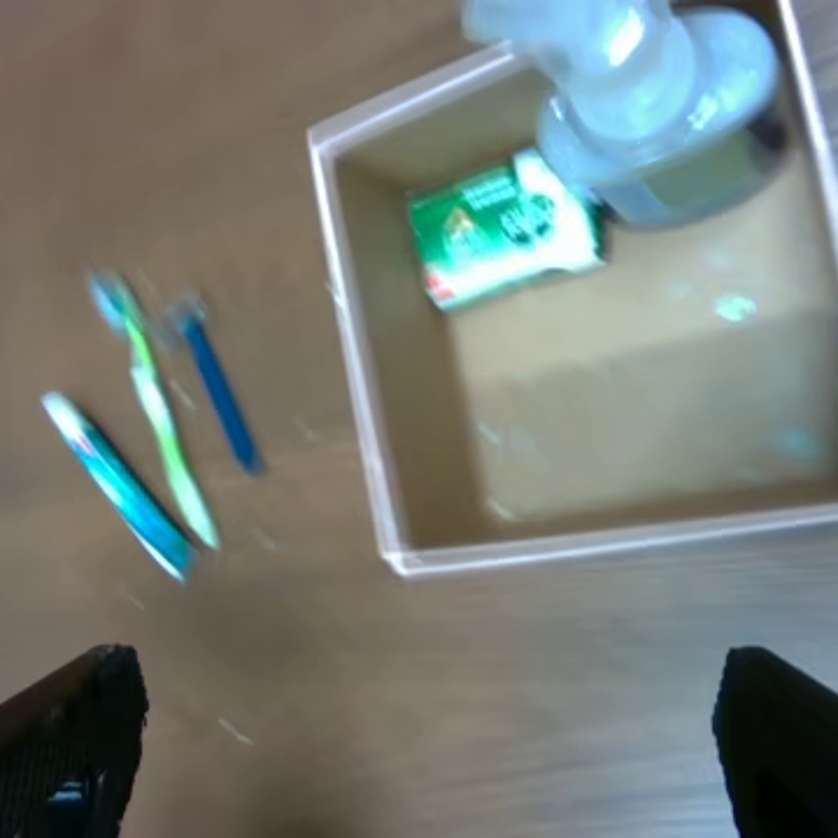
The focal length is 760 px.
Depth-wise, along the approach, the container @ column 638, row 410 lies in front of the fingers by 259 millimeters.
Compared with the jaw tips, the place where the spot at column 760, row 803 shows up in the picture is lower.
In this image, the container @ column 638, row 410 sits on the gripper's right.
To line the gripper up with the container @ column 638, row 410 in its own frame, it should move 105 millimeters right and 77 millimeters down.
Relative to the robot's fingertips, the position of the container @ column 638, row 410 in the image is higher.
